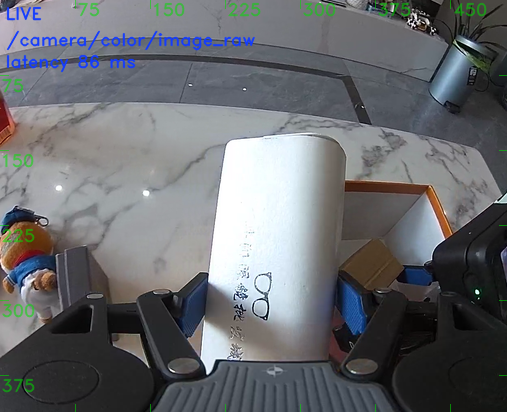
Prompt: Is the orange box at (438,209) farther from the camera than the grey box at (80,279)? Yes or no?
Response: Yes.

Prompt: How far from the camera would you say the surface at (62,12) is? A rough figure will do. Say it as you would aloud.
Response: One hundred fourteen centimetres.

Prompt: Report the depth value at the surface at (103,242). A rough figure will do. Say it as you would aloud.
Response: Thirty-two centimetres.

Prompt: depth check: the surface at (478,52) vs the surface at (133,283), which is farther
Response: The surface at (478,52).

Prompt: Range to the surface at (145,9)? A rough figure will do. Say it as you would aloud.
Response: One hundred twenty-two centimetres.

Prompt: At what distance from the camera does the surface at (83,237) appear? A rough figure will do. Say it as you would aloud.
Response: Thirty-two centimetres.

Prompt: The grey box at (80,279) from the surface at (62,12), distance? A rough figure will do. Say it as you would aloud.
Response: One hundred sixty-nine centimetres.

